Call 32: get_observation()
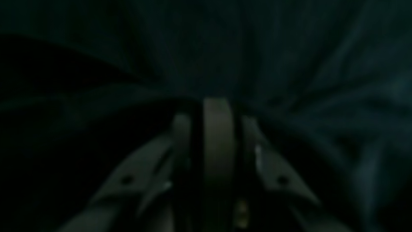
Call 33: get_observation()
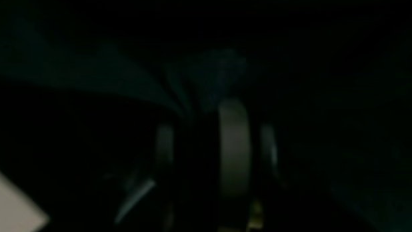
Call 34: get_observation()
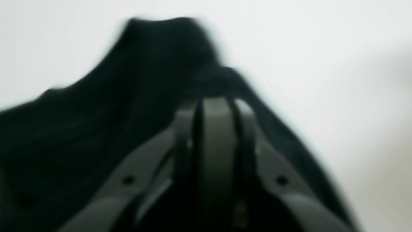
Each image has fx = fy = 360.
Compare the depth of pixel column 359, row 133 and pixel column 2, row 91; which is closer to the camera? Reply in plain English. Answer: Pixel column 359, row 133 is the nearer one.
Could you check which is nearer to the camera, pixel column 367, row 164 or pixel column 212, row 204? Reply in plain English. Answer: Pixel column 212, row 204 is closer to the camera.
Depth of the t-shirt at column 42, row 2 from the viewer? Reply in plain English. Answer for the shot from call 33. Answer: Roughly 12.2 centimeters from the viewpoint.
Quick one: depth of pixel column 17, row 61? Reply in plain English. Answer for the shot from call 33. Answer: About 12.1 centimeters from the camera.
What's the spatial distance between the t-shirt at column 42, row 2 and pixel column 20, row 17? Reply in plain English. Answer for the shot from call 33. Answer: Best guess: 0.9 centimeters.
